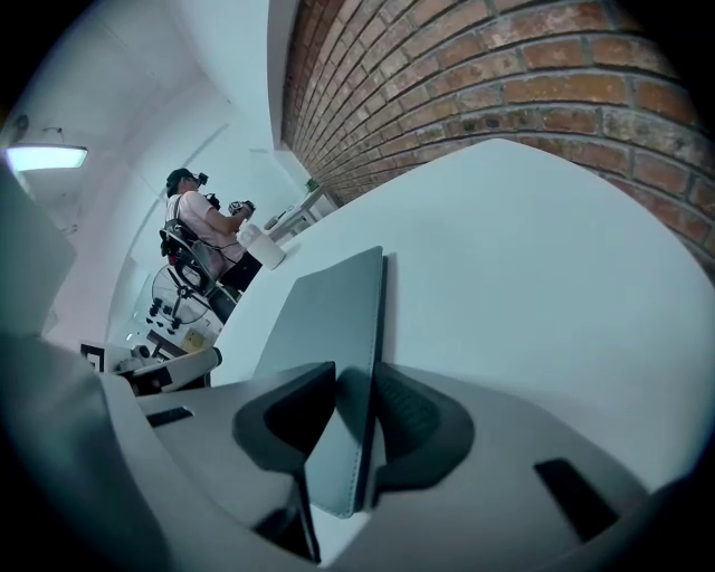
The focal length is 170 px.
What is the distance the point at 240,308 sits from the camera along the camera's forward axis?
427 millimetres

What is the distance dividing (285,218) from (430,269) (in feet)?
5.021

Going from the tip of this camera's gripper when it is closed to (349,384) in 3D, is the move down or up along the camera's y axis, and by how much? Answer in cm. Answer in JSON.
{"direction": "down", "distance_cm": 2.0}

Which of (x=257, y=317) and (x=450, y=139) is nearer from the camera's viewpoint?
(x=257, y=317)

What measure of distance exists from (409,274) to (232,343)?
15.09 inches

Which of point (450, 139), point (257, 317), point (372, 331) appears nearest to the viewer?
point (372, 331)

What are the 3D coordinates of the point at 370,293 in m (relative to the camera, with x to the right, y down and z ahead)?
(0.011, 0.009, 0.144)

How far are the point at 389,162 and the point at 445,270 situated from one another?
0.722 m

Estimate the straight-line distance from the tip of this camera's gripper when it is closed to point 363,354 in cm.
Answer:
1.7

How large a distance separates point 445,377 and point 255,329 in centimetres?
31.2

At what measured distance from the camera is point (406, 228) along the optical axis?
8.03 inches

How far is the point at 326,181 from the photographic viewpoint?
1.525m

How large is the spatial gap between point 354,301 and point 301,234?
1.480 feet

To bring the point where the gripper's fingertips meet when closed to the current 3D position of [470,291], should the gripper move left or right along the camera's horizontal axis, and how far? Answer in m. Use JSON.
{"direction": "right", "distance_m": 0.088}

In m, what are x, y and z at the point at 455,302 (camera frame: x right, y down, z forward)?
(0.070, 0.014, 0.111)

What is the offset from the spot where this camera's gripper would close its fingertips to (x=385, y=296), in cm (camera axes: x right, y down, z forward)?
(3.2, -4.1, 4.1)

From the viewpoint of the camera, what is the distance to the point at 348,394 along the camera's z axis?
0.106 metres

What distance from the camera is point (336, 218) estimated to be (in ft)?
1.323

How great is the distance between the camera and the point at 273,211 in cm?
192.6

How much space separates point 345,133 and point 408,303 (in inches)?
37.33

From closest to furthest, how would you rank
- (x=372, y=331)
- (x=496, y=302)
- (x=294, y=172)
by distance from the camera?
(x=496, y=302) < (x=372, y=331) < (x=294, y=172)

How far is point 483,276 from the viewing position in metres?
0.109

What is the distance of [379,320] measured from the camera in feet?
0.426

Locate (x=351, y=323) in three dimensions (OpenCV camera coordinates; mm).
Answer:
(-5, 33, 137)

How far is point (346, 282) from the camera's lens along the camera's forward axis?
16.5 centimetres

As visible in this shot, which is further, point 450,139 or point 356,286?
point 450,139

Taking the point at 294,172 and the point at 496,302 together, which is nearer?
the point at 496,302
